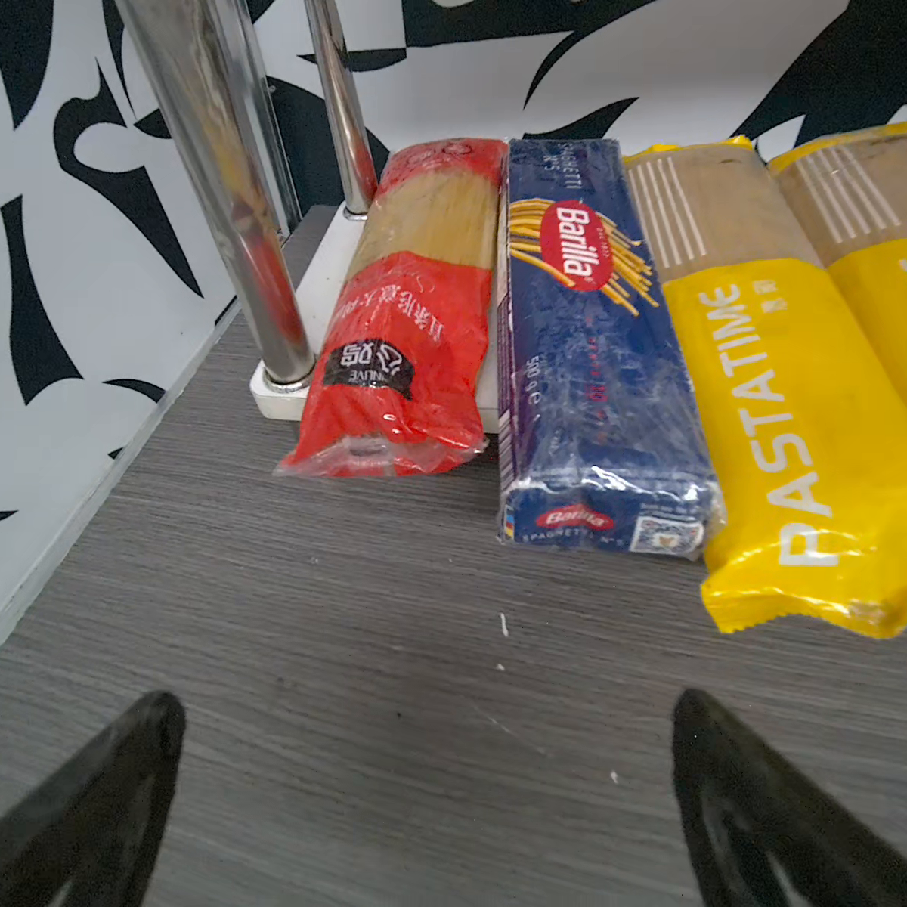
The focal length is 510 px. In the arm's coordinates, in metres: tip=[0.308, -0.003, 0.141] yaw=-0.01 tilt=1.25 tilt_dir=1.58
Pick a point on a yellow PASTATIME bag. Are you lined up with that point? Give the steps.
Yellow PASTATIME bag: at (790, 438)
Where the gripper would land if lowered vertically: (440, 844)
Error right in the image ≈ 0.126 m
Error up in the image ≈ 0.089 m
Image right, in the arm's axes = (cos(yaw), sin(yaw)) = (cos(-0.01), sin(-0.01)) = (1.000, -0.010)
Image up, in the arm's axes = (-sin(yaw), cos(yaw)) = (0.010, 1.000)
Move = error right · image right + error up · image up = 0.126 · (1.000, -0.010) + 0.089 · (0.010, 1.000) = (0.127, 0.088) m
New position = tip + move = (0.308, -0.003) + (0.127, 0.088) = (0.435, 0.085) m
Length of the move = √(0.127² + 0.088²) = 0.155 m
Lined up (within 0.02 m)? 0.155 ≥ 0.02, so no
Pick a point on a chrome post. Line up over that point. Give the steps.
Chrome post: at (242, 234)
Where the gripper would land if lowered vertically: (440, 844)
Error right in the image ≈ -0.068 m
Error up in the image ≈ 0.169 m
Image right, in the arm's axes = (cos(yaw), sin(yaw)) = (cos(-0.01), sin(-0.01)) = (1.000, -0.010)
Image up, in the arm's axes = (-sin(yaw), cos(yaw)) = (0.010, 1.000)
Move = error right · image right + error up · image up = -0.068 · (1.000, -0.010) + 0.169 · (0.010, 1.000) = (-0.066, 0.170) m
New position = tip + move = (0.308, -0.003) + (-0.066, 0.170) = (0.242, 0.167) m
Length of the move = √((-0.066)² + 0.170²) = 0.182 m
Lined up already (within 0.02 m)? 0.182 ≥ 0.02, so no
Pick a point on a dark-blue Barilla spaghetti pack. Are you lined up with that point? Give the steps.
Dark-blue Barilla spaghetti pack: at (595, 369)
Where the gripper would land if lowered vertically: (440, 844)
Error right in the image ≈ 0.065 m
Error up in the image ≈ 0.115 m
Image right, in the arm's axes = (cos(yaw), sin(yaw)) = (cos(-0.01), sin(-0.01)) = (1.000, -0.010)
Image up, in the arm's axes = (-sin(yaw), cos(yaw)) = (0.010, 1.000)
Move = error right · image right + error up · image up = 0.065 · (1.000, -0.010) + 0.115 · (0.010, 1.000) = (0.066, 0.114) m
New position = tip + move = (0.308, -0.003) + (0.066, 0.114) = (0.374, 0.111) m
Length of the move = √(0.066² + 0.114²) = 0.132 m
Lined up (within 0.02 m)? 0.132 ≥ 0.02, so no
